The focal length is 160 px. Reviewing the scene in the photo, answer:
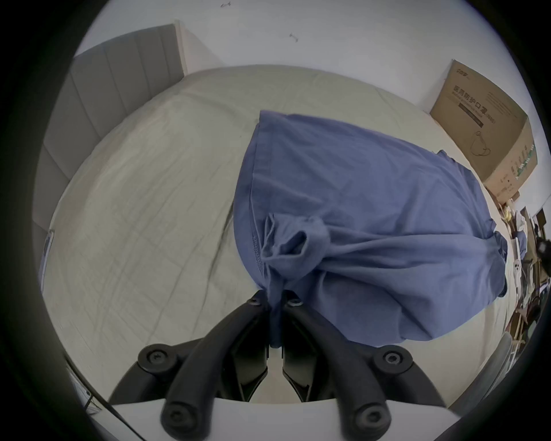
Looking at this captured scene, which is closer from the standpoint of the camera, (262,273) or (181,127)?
(262,273)

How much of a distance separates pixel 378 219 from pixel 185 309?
208mm

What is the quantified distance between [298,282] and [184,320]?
10.3cm

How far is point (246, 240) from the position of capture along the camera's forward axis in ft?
0.459

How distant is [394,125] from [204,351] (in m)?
0.508

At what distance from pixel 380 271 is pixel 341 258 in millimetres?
43

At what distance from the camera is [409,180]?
18.5cm

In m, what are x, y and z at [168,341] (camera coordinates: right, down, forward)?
(-0.095, 0.106, 0.096)

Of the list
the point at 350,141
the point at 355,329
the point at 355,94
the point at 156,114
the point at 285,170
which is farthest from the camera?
the point at 355,94

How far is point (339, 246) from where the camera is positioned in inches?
5.20

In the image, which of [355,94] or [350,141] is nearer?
[350,141]

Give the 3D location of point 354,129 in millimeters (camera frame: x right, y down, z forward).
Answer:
(129, -151, 220)

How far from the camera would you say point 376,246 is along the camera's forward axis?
0.435 ft

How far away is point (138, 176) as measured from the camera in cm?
18.1

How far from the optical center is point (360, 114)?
0.289 m

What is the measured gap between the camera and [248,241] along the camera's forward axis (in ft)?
0.456

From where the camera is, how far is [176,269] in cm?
12.8

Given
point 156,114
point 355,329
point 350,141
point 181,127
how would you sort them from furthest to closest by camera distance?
point 156,114
point 181,127
point 350,141
point 355,329

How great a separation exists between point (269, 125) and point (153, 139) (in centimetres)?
22.1

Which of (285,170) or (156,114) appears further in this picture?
(156,114)

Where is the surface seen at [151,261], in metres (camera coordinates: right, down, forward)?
(-0.124, 0.040, 0.129)

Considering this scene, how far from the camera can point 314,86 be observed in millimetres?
366

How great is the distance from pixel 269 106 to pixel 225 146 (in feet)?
0.485
